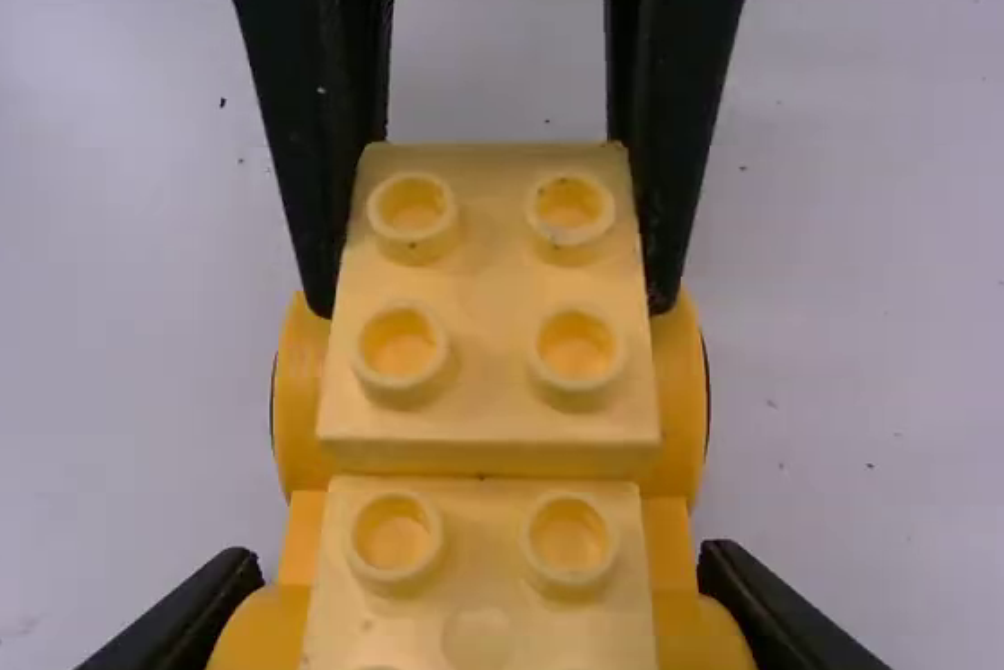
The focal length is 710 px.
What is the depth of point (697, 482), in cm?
9.2
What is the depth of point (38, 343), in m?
0.133
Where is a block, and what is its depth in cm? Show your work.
Location: (482, 611)
Edges: (309, 613), (651, 613)
Apparent size = 651 - 309 = 342 px
Real size: about 3.1 cm
Distance from the camera = focal length * real size / apparent size = 710 * 3.1 / 342 = 6.4 cm
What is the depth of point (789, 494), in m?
0.111
